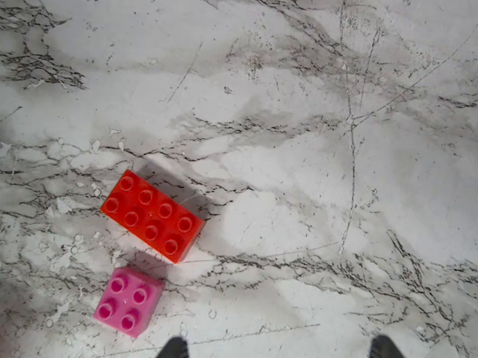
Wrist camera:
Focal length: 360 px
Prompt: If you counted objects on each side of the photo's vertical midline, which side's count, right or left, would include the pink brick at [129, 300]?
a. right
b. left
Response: b

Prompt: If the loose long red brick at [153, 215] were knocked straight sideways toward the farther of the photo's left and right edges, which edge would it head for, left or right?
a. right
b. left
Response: a

